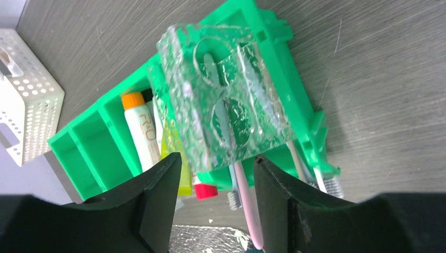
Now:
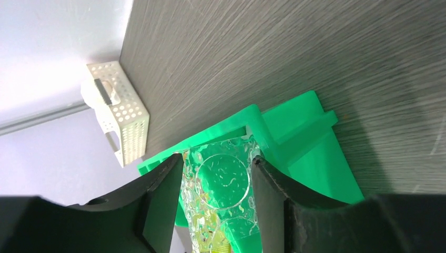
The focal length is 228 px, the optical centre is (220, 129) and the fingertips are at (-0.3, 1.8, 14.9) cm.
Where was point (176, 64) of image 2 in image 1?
[110, 19]
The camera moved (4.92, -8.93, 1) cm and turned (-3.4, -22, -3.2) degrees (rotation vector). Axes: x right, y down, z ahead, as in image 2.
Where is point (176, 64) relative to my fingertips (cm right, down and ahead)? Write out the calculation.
Same point in image 1: (110, 19)
Lens distortion: small
Corrected for the turn = (110, 19) rotated by (3.4, 22, 3.2) degrees = (209, 10)
Disparity in y = 10 - 64 = -54 px
Pixels from centre = 10 - 129 = -119 px
Depth = (focal length · move down - pixels from centre · move ahead) / disparity = (228 · (-8.93) - (-119) · 1) / (-54) = (-2036.04 - (-119)) / (-54) = -1917.04 / (-54) = 35.5 cm
Right of the camera = (x - centre x) · depth / focal length = (176 - 220) · 35.5 / 228 = -6.9 cm
Down from the camera = (y - centre y) · depth / focal length = (64 - 129) · 35.5 / 228 = -10.1 cm
From the fingertips = (right, down, depth) - fingertips = (-6.9, -10.1, 35.5) - (-0.3, 1.8, 14.9) = (-6.6, -11.9, 20.6) cm
Would the fingertips close on that exact spot? no
